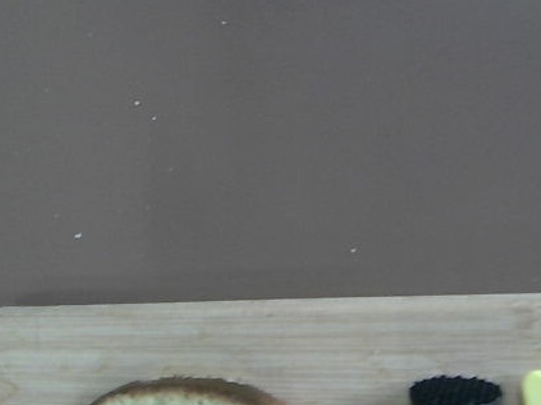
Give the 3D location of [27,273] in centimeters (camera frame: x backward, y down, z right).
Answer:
(-31.3, 3.5, -12.0)

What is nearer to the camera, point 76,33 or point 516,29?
point 516,29

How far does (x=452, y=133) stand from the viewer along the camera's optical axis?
0.820 ft

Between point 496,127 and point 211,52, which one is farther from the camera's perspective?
point 211,52

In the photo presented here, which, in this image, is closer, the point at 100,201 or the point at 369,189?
the point at 369,189

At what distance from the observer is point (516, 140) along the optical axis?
24.2 centimetres

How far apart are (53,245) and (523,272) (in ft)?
0.712

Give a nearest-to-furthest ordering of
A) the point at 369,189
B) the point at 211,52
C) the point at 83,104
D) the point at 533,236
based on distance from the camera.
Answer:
the point at 533,236
the point at 369,189
the point at 211,52
the point at 83,104

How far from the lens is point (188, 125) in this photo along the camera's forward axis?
286mm

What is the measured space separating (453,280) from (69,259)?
0.593 feet

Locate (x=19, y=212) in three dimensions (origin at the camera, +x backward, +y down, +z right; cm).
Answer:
(-31.5, 0.5, -12.4)

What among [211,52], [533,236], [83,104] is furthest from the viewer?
[83,104]

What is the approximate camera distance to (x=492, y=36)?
0.802 feet

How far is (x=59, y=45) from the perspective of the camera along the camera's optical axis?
30.6cm

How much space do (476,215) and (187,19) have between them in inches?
6.16

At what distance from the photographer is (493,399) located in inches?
8.22

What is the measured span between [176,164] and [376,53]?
0.341ft

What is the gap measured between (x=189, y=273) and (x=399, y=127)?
0.379 ft

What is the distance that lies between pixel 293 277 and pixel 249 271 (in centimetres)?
2.1

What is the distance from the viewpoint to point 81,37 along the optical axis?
302 millimetres

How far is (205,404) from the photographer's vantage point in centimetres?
24.7

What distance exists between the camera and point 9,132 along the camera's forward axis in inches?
12.43

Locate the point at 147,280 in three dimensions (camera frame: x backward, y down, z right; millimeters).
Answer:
(-293, 36, -57)
